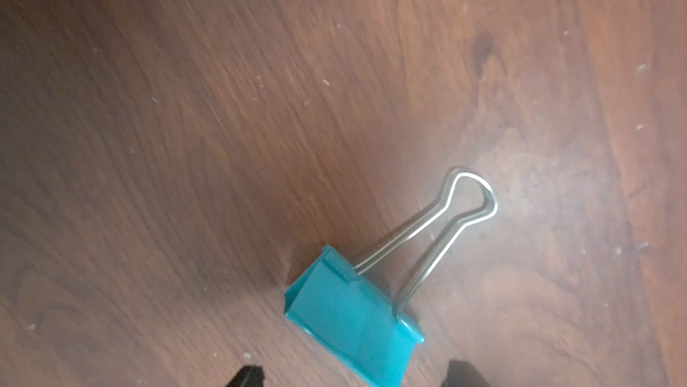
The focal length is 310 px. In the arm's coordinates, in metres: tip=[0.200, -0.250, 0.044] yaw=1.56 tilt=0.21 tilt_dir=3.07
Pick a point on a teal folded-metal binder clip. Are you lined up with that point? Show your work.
Teal folded-metal binder clip: at (335, 305)
Spot straight below the gripper: (359, 332)
Offset right in the image ≈ -0.008 m
Offset up in the image ≈ 0.008 m
Image right, in the arm's axes = (cos(yaw), sin(yaw)) = (cos(1.56), sin(1.56)) = (0.011, 1.000)
Image up, in the arm's axes = (-sin(yaw), cos(yaw)) = (-1.000, 0.011)
Move = offset right × image right + offset up × image up = -0.008 × (0.011, 1.000) + 0.008 × (-1.000, 0.011) = (-0.008, -0.008) m
New position = tip + move = (0.200, -0.250) + (-0.008, -0.008) = (0.192, -0.258) m
Length of the move = √((-0.008)² + (-0.008)²) = 0.011 m
Lined up (within 0.02 m)? 0.011 < 0.02, so yes
